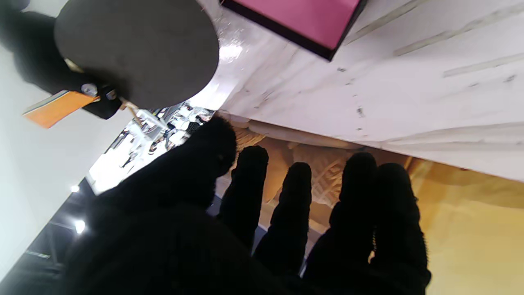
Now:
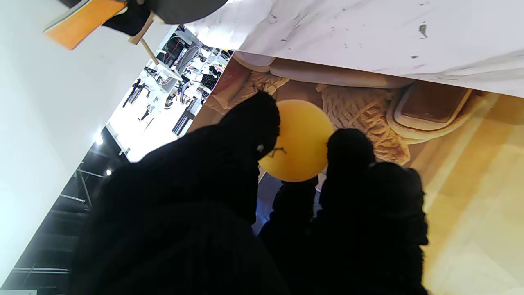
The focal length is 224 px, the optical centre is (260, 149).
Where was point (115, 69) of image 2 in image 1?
[101, 123]
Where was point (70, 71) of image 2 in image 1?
[55, 125]
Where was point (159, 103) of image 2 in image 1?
[143, 150]
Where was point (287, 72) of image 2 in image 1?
[263, 129]
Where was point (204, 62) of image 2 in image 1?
[191, 111]
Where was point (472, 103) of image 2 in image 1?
[414, 165]
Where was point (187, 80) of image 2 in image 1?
[173, 127]
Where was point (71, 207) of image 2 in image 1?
[34, 264]
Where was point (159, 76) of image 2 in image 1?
[144, 122]
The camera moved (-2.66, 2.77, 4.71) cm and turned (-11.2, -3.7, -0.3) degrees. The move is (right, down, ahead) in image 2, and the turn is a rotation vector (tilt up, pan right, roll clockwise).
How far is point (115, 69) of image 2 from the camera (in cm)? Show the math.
In image 1: (101, 123)
Lens distortion: small
Without the rotation = (101, 123) rotated by (11.2, 3.7, 0.3) degrees = (116, 78)
Shift in y = 78 - 69 = 9 px, too small to triangulate
Estimated depth: about 97.6 cm
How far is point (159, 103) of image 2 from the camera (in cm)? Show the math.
In image 1: (143, 150)
Lens distortion: small
Without the rotation = (143, 150) rotated by (11.2, 3.7, 0.3) degrees = (159, 106)
Shift in y = 106 - 103 = 3 px, too small to triangulate
Estimated depth: about 301.8 cm
